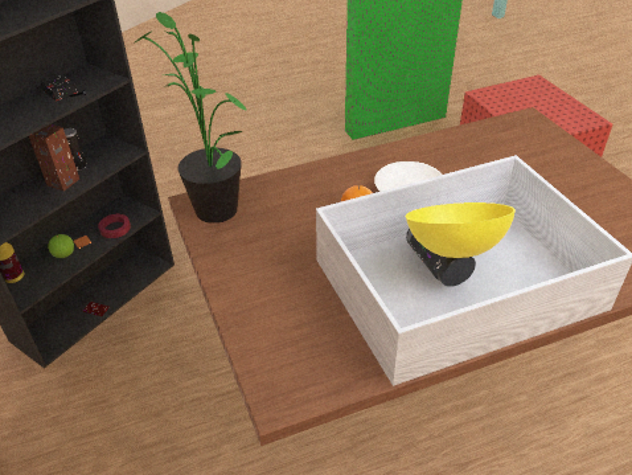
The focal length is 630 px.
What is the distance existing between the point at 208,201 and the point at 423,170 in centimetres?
45.6

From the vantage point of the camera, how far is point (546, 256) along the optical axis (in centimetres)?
114.5

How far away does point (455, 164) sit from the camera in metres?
1.373

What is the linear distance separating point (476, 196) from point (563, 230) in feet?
0.567

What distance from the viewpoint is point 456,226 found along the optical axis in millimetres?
932

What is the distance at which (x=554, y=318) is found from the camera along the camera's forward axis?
995 millimetres

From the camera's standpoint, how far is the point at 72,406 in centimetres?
198.5

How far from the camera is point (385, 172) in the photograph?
1.317 meters

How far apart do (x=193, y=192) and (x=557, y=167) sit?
2.516ft

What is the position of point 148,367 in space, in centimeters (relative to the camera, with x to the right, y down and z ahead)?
(-57.0, 44.1, 210.4)

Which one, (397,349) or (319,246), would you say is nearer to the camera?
(397,349)

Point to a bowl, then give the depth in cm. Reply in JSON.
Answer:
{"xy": [460, 234], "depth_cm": 93.7}

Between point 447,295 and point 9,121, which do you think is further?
point 9,121

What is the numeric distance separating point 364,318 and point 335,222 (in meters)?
0.197

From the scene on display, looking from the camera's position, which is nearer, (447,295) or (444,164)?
(447,295)

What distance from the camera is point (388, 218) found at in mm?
1144

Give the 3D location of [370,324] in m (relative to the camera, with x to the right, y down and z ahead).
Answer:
(0.084, 0.133, 0.959)

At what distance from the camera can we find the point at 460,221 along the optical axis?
108.2 centimetres
